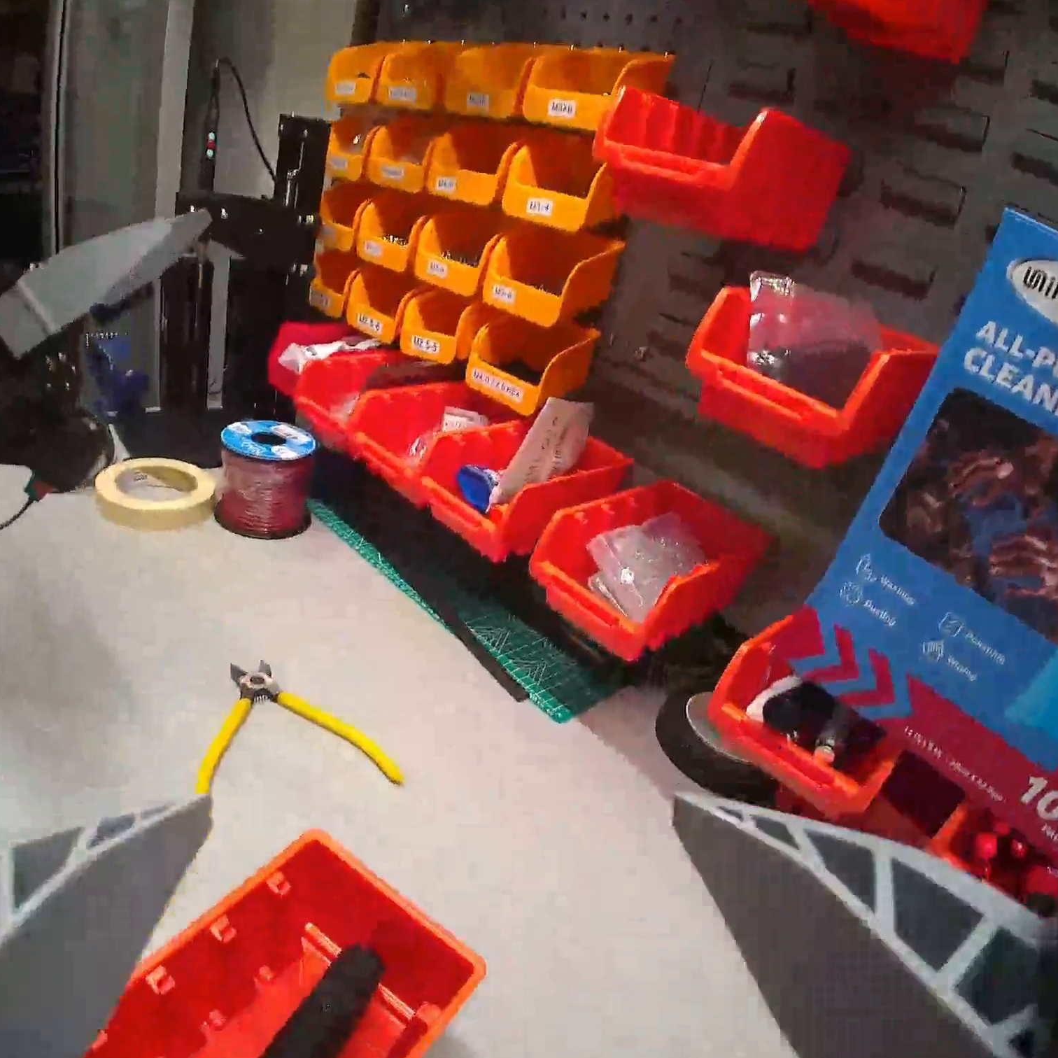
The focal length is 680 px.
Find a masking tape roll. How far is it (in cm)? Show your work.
Location: (122, 488)
Edge pixels: (95, 494), (214, 494)
Apparent size = 214 - 95 = 119 px
Real size: about 11.2 cm
Distance = focal length * real size / apparent size = 680 * 11.2 / 119 = 64.0 cm
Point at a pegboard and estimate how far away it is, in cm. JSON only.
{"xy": [1037, 122], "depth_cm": 31.5}
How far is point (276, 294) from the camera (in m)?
0.763
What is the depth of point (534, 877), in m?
0.405
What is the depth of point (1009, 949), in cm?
5.6
